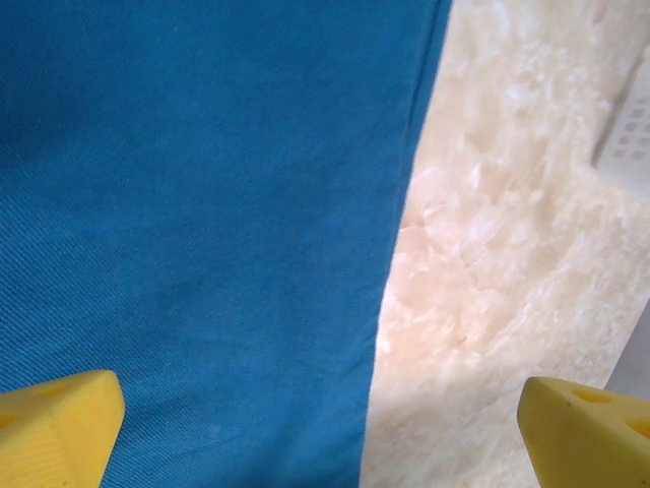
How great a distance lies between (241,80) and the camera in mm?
160

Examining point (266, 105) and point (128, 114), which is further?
point (266, 105)

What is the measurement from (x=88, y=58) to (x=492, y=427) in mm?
460

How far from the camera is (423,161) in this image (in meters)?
0.237

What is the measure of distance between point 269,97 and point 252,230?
5.9cm

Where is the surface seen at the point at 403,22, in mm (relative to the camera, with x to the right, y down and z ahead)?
(42, -109, 193)

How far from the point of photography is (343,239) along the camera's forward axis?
0.218 meters

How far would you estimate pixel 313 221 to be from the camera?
0.202 m

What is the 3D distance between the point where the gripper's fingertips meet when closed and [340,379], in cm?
17.0

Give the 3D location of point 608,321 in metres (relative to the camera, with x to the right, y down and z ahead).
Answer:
(0.356, 0.091, 0.483)

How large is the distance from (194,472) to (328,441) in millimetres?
96

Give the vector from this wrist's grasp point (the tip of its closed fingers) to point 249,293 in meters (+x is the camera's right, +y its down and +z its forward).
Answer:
(-0.035, -0.012, 0.103)

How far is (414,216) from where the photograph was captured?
24.9 cm

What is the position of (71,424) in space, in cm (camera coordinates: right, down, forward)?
(-4.9, 3.5, 7.8)

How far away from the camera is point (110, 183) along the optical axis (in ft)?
0.479

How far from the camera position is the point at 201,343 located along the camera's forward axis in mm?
189

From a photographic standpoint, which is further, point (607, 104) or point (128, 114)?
point (607, 104)

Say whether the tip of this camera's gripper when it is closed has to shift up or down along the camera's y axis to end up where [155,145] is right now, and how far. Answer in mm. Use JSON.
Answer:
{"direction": "up", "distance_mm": 72}

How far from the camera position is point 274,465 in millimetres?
246

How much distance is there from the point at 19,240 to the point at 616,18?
385 mm

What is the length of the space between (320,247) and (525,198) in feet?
0.613

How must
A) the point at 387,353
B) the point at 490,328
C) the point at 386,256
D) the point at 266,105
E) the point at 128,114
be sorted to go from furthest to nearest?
the point at 490,328 → the point at 387,353 → the point at 386,256 → the point at 266,105 → the point at 128,114

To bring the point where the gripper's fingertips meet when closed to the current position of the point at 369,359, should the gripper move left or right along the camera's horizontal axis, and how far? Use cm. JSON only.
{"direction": "right", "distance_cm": 3.3}

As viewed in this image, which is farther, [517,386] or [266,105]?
[517,386]

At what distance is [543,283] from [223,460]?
31.0 centimetres

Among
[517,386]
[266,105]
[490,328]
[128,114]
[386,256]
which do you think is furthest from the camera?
[517,386]

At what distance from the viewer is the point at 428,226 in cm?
25.9
